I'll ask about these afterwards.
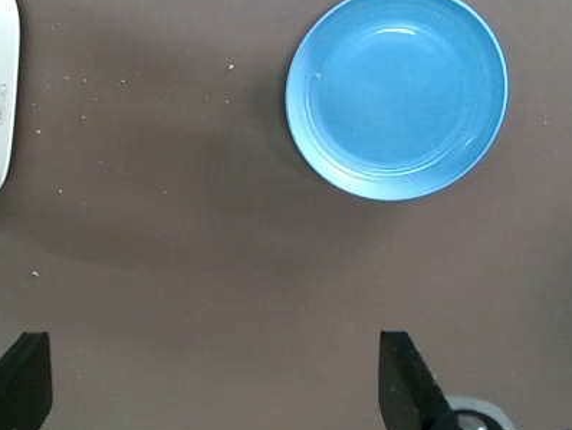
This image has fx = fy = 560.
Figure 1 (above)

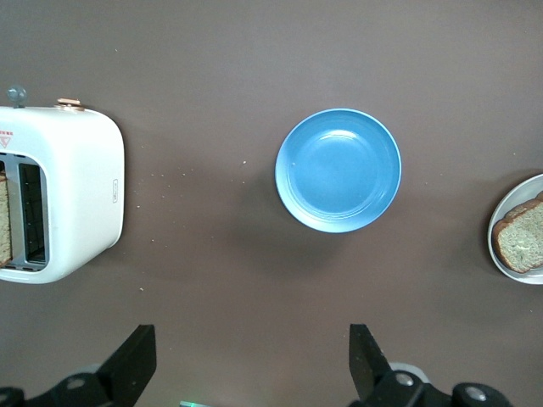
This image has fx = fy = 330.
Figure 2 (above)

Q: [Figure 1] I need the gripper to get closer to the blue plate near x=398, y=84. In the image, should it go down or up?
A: up
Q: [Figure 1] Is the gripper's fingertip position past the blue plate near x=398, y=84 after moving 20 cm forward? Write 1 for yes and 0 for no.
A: 0
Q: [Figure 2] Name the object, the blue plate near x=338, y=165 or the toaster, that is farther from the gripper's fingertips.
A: the blue plate
